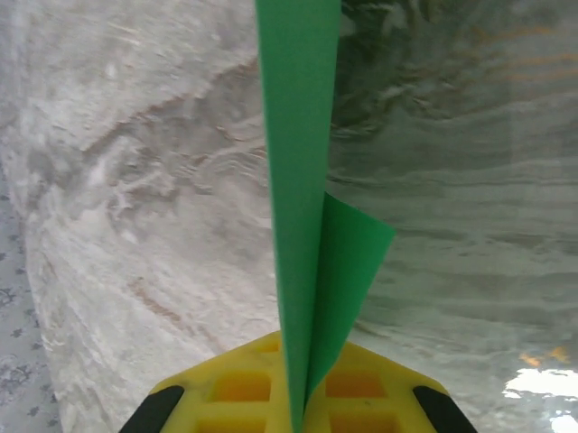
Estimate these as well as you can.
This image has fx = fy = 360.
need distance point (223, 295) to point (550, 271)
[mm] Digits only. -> 148
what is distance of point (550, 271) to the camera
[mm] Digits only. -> 95
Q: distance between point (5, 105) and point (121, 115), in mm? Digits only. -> 309
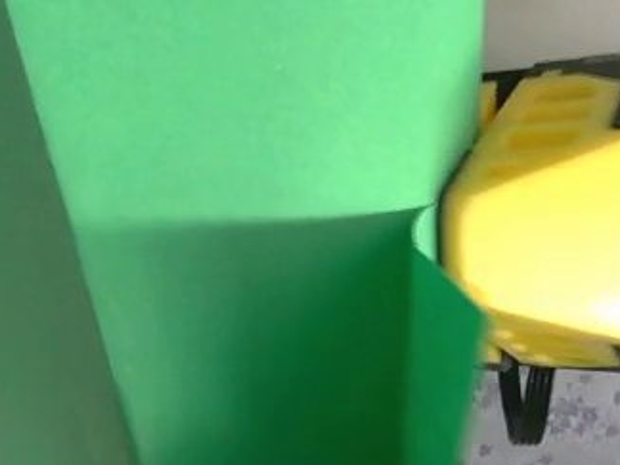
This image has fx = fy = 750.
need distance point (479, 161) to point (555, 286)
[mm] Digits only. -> 21
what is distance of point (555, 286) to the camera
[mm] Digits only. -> 110
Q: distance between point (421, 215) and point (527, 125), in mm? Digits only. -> 32
